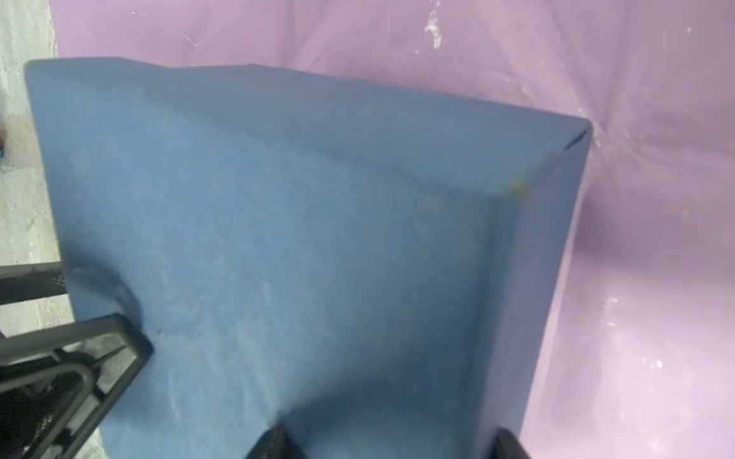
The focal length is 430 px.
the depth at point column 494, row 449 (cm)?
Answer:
Close to 8.3 centimetres.
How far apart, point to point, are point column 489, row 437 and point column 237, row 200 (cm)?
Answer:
I'd say 6.6 centimetres.
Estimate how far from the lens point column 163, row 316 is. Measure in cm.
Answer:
11.9 centimetres from the camera.
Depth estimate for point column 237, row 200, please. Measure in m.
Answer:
Estimated at 0.091 metres.
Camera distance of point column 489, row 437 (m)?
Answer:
Maybe 0.082 metres.
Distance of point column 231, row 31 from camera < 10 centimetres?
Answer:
No.
